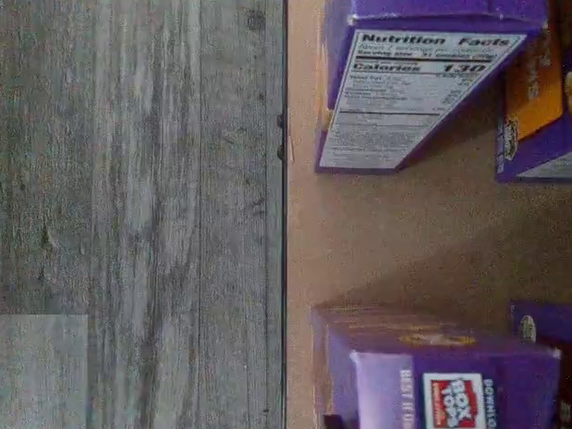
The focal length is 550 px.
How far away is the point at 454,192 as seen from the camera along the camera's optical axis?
1.065 ft

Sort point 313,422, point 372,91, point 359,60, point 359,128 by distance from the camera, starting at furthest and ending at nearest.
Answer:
point 313,422
point 359,128
point 372,91
point 359,60

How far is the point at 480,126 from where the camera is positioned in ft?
1.073

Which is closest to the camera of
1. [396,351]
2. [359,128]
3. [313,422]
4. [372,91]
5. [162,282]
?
[396,351]

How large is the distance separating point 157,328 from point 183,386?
4.4cm

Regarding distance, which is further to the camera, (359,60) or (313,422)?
(313,422)

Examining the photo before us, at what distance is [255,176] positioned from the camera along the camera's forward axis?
398 mm

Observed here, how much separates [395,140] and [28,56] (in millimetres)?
296

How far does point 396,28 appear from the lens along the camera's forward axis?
0.436 feet

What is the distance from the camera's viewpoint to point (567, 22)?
0.788 ft

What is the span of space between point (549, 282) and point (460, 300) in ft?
0.172

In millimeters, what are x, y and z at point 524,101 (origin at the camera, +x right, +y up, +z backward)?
(121, 57, -284)

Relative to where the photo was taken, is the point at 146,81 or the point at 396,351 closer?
the point at 396,351

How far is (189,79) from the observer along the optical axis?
405 mm

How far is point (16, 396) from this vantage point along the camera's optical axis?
38.3 centimetres

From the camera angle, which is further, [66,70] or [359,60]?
[66,70]

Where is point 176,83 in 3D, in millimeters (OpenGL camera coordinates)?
(-78, 94, -405)

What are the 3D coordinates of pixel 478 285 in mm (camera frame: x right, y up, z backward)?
(111, -41, -320)

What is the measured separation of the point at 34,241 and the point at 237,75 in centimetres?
18.4

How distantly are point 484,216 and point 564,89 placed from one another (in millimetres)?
98

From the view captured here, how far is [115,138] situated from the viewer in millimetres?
401

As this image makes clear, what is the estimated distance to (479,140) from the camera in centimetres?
32.6

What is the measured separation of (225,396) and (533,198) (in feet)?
0.775
